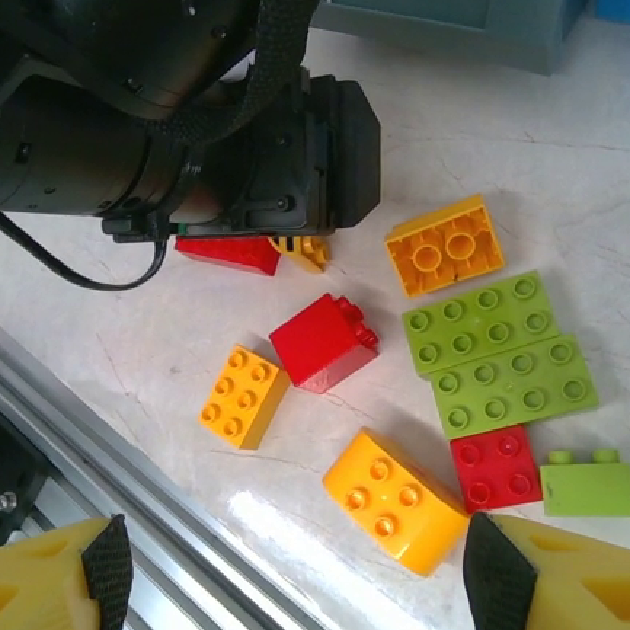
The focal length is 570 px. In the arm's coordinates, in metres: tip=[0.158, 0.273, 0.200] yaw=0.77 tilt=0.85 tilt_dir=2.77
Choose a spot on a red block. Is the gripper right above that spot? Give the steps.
Red block: at (325, 342)
Where the gripper would land: (460, 518)
Offset right in the image ≈ -0.057 m
Offset up in the image ≈ 0.080 m
Image right, in the arm's axes = (cos(yaw), sin(yaw)) = (cos(0.77), sin(0.77)) = (0.718, 0.696)
Image up, in the arm's axes = (-sin(yaw), cos(yaw)) = (-0.696, 0.718)
Move = offset right × image right + offset up × image up = -0.057 × (0.718, 0.696) + 0.080 × (-0.696, 0.718) = (-0.097, 0.018) m
Target = tip + move = (0.158, 0.273) + (-0.097, 0.018) = (0.061, 0.291) m
Distance to move = √((-0.097)² + 0.018²) = 0.099 m
Lined up (within 0.02 m)? 0.099 ≥ 0.02, so no
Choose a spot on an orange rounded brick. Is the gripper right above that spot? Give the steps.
Orange rounded brick: at (396, 501)
Where the gripper would land: (460, 518)
Offset right in the image ≈ -0.025 m
Offset up in the image ≈ 0.007 m
Image right, in the arm's axes = (cos(yaw), sin(yaw)) = (cos(0.77), sin(0.77)) = (0.718, 0.696)
Image up, in the arm's axes = (-sin(yaw), cos(yaw)) = (-0.696, 0.718)
Move = offset right × image right + offset up × image up = -0.025 × (0.718, 0.696) + 0.007 × (-0.696, 0.718) = (-0.023, -0.012) m
Target = tip + move = (0.158, 0.273) + (-0.023, -0.012) = (0.135, 0.261) m
Distance to move = √((-0.023)² + (-0.012)²) = 0.026 m
Lined up (within 0.02 m)? 0.026 ≥ 0.02, so no
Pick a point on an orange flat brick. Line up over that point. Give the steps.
Orange flat brick: at (245, 396)
Where the gripper would land: (460, 518)
Offset right in the image ≈ -0.108 m
Offset up in the image ≈ 0.061 m
Image right, in the arm's axes = (cos(yaw), sin(yaw)) = (cos(0.77), sin(0.77)) = (0.718, 0.696)
Image up, in the arm's axes = (-sin(yaw), cos(yaw)) = (-0.696, 0.718)
Move = offset right × image right + offset up × image up = -0.108 × (0.718, 0.696) + 0.061 × (-0.696, 0.718) = (-0.120, -0.031) m
Target = tip + move = (0.158, 0.273) + (-0.120, -0.031) = (0.038, 0.242) m
Distance to move = √((-0.120)² + (-0.031)²) = 0.124 m
Lined up before the move (within 0.02 m)? 0.124 ≥ 0.02, so no
